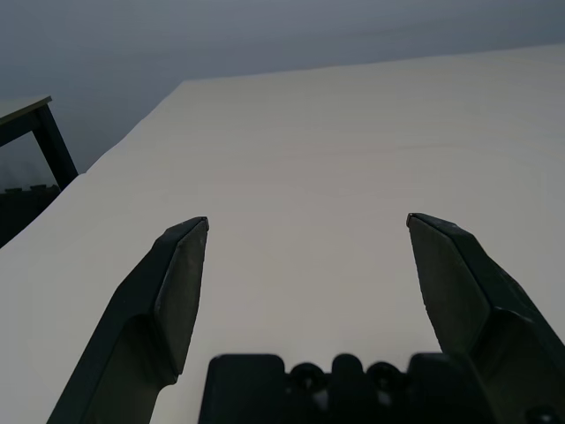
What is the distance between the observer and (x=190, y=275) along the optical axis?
101mm

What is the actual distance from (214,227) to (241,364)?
25.2 cm

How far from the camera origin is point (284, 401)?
0.195 feet

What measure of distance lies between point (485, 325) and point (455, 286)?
0.58 inches

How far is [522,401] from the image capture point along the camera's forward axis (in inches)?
2.84

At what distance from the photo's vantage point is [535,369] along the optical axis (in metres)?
0.070

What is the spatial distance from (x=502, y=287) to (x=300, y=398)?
0.057 m

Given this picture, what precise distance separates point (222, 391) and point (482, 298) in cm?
6.3

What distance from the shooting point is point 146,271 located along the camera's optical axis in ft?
0.277

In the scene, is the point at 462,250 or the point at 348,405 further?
the point at 462,250

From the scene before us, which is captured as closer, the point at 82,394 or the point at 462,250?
the point at 82,394

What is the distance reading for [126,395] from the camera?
69mm

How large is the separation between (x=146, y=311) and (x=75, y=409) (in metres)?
0.021

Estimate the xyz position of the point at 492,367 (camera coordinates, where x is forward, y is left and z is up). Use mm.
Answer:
(82, -49, -37)

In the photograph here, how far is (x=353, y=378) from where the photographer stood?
0.061 meters

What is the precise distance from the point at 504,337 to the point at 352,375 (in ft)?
0.139

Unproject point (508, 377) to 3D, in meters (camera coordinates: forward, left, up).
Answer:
(0.077, -0.050, -0.037)

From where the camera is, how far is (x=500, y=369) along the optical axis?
80 mm

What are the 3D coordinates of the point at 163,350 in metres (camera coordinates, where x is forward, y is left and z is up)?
(0.080, 0.028, -0.032)

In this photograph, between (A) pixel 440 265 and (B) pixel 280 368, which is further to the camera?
(A) pixel 440 265

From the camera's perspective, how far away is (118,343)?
0.067 m
